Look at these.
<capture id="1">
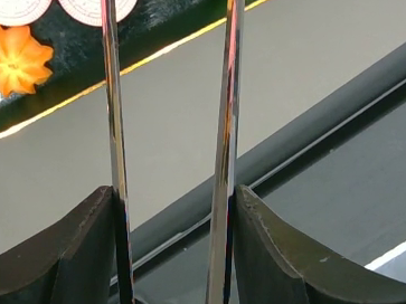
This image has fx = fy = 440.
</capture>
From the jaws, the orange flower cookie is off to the left as seen in the photo.
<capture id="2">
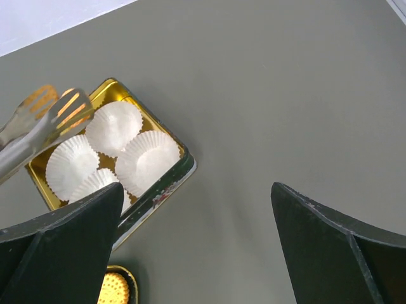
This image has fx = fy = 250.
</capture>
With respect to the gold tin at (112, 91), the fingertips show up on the right side of the frame.
